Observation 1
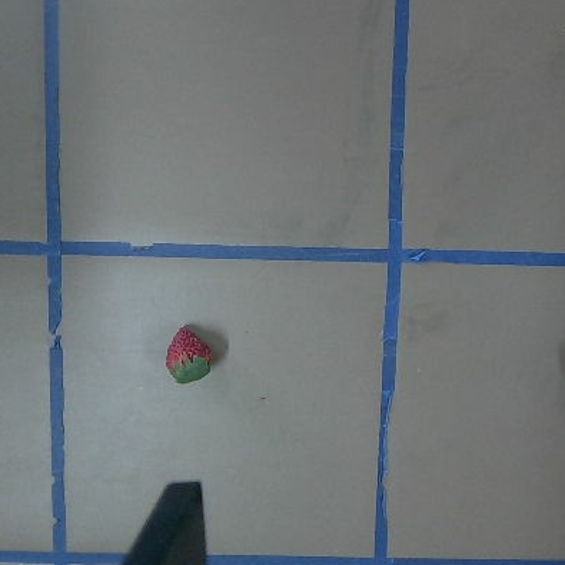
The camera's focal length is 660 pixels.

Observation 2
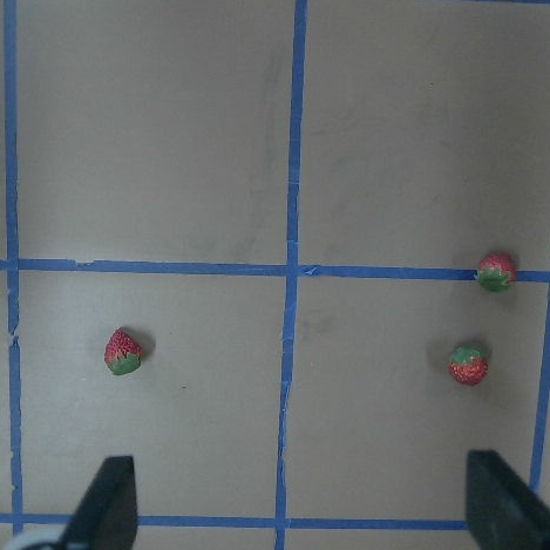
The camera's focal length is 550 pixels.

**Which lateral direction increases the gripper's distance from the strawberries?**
right

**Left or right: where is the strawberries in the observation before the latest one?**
left

